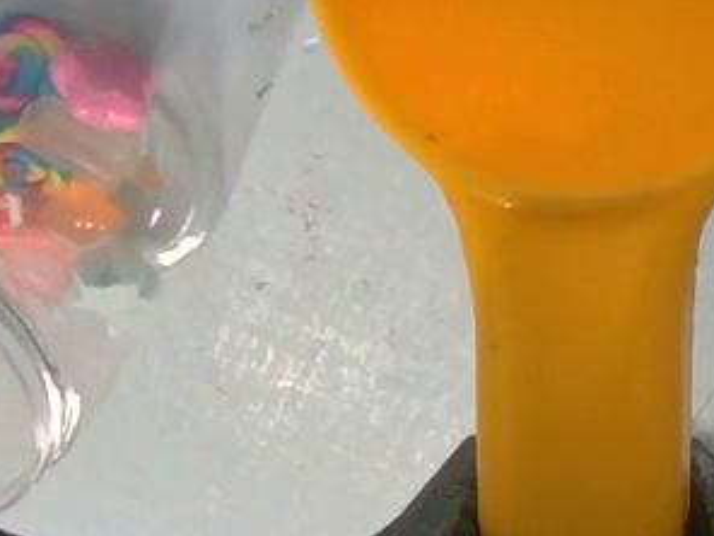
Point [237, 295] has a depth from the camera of 32.4 cm.
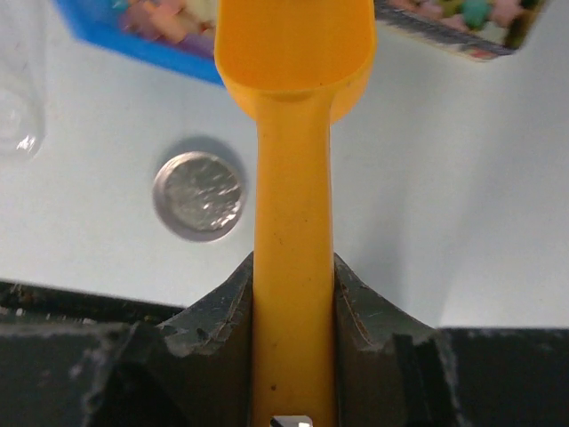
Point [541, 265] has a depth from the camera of 35.4 cm.
